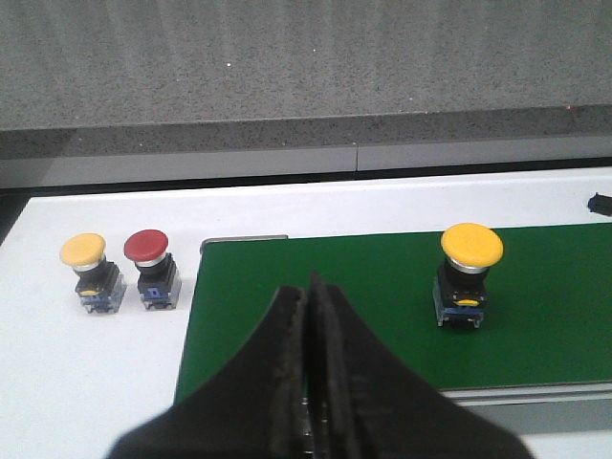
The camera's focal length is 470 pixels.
In this image, the depth of the surface at (538, 88) is roughly 56.3 centimeters.
In this image, the depth of the surface at (227, 288) is roughly 38.6 centimeters.
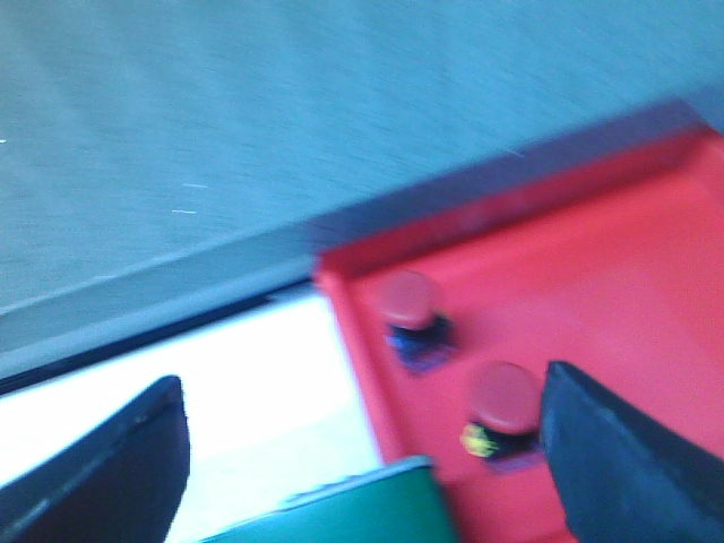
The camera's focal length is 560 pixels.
In this image, the depth of the surface at (670, 269) is roughly 39.8 centimeters.
In this image, the depth of the surface at (553, 413) is roughly 10.6 centimeters.
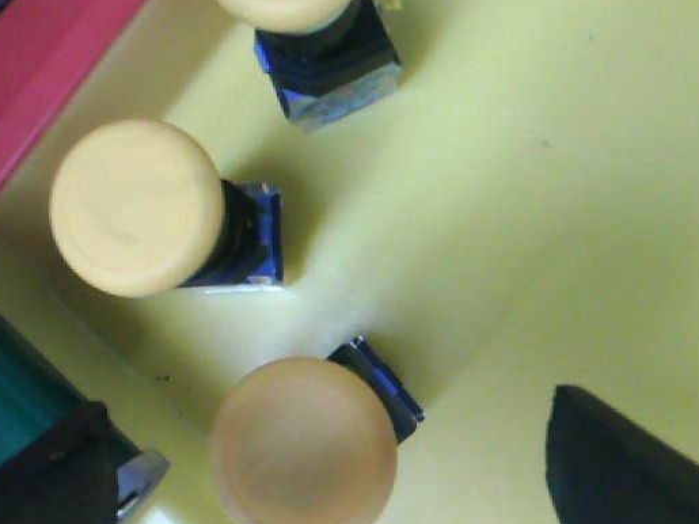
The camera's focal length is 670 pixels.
In this image, the depth of the surface at (398, 129) is roughly 21.2 centimeters.
In this image, the depth of the surface at (135, 95) is roughly 20.9 centimeters.
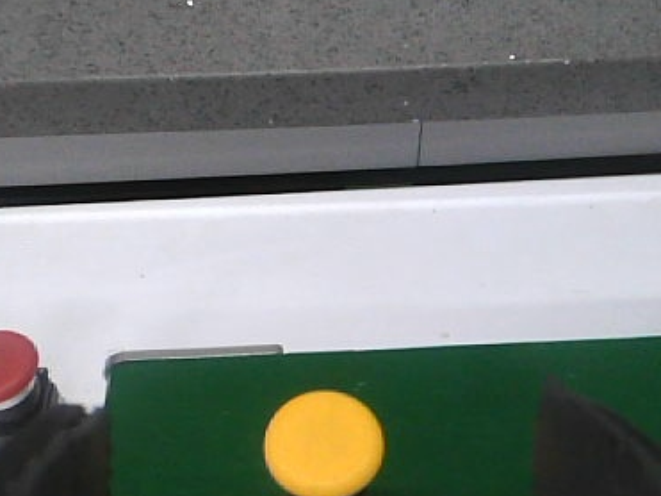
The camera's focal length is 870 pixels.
In this image, the depth of the surface at (82, 311) is roughly 49.6 centimeters.
In this image, the depth of the surface at (89, 33) is roughly 50.9 centimeters.
